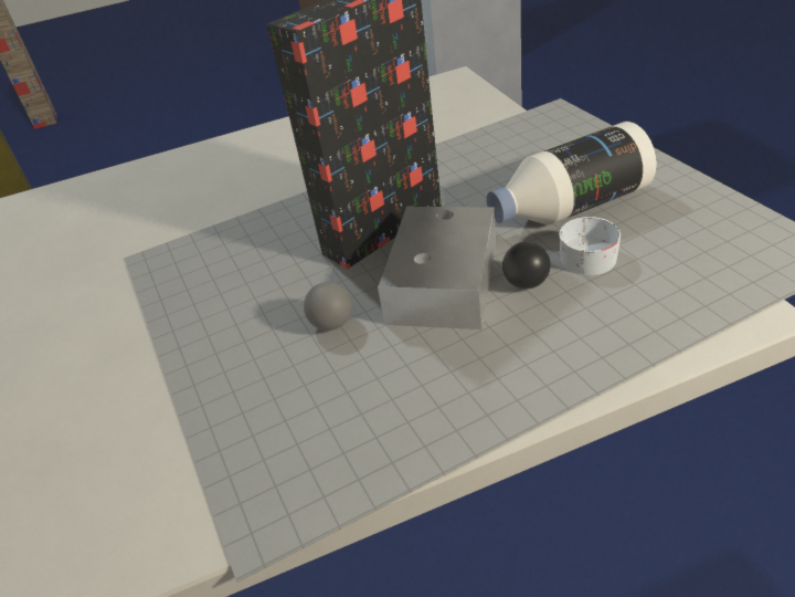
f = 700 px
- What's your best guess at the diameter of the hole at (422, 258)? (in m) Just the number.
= 0.014
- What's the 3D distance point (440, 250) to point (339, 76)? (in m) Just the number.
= 0.159
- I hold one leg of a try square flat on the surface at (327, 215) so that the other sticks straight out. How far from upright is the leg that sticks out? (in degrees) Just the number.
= 90
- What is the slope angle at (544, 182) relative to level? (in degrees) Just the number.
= 52
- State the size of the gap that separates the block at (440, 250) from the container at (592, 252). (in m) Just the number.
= 0.057
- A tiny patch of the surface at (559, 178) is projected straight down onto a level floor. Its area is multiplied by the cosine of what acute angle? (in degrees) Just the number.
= 46
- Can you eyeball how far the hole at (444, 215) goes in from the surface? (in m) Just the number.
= 0.008
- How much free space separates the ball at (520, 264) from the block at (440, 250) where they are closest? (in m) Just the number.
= 0.012
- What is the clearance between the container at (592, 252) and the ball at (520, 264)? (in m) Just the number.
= 0.018
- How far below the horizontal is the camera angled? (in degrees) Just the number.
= 40
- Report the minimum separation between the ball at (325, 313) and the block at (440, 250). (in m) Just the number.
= 0.025
